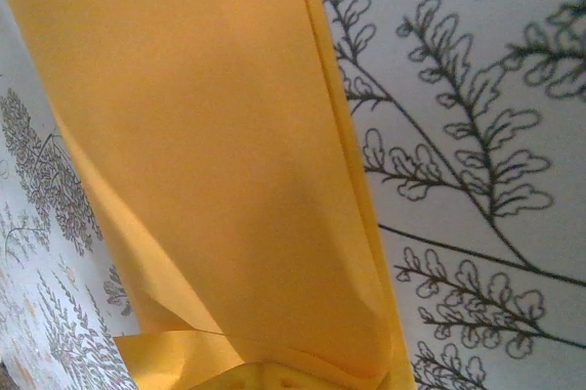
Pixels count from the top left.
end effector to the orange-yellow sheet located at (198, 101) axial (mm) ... 11
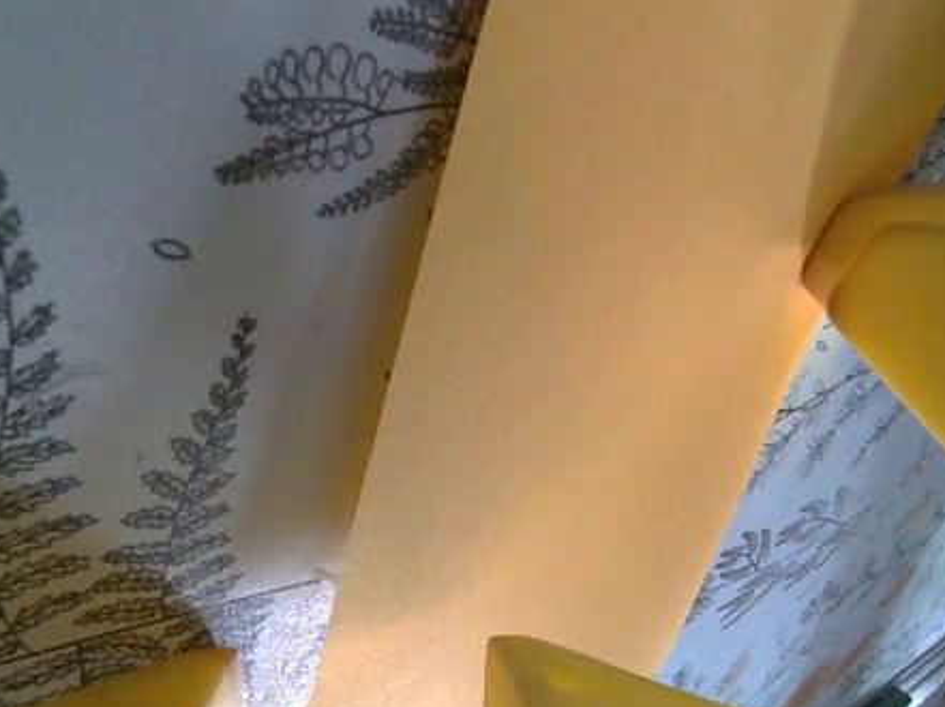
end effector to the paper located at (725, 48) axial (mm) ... 26
